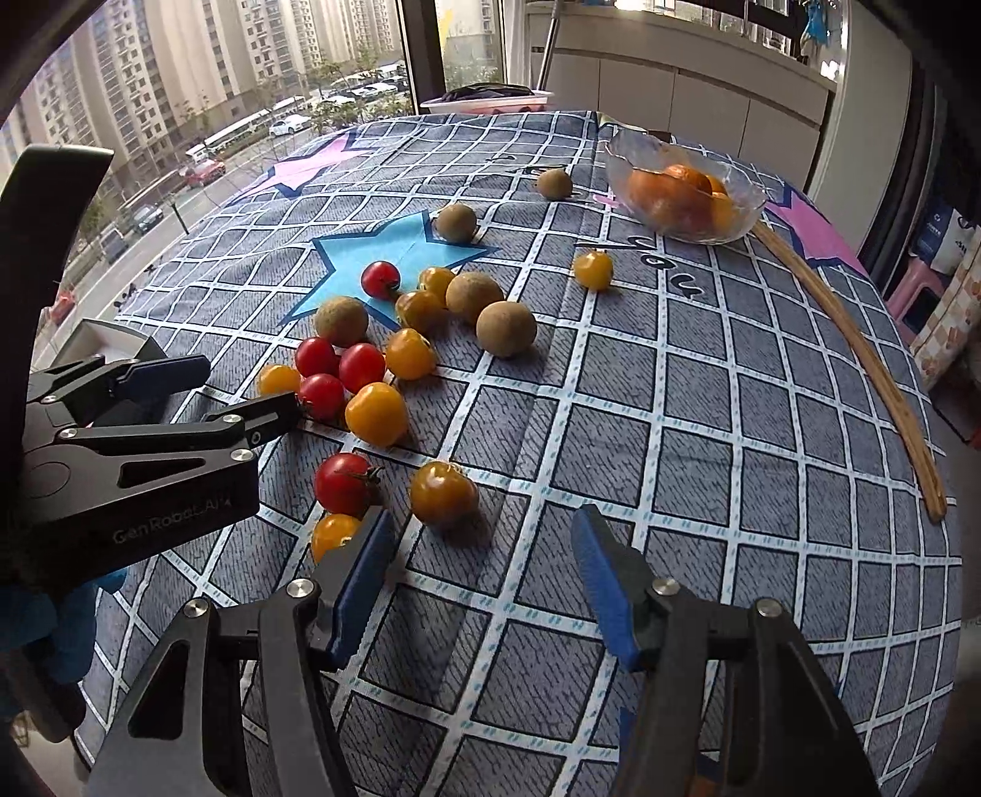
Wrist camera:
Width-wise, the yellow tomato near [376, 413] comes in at 0.023 meters.
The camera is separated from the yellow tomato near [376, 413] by 0.133 meters.
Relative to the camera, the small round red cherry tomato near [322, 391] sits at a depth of 0.147 meters.
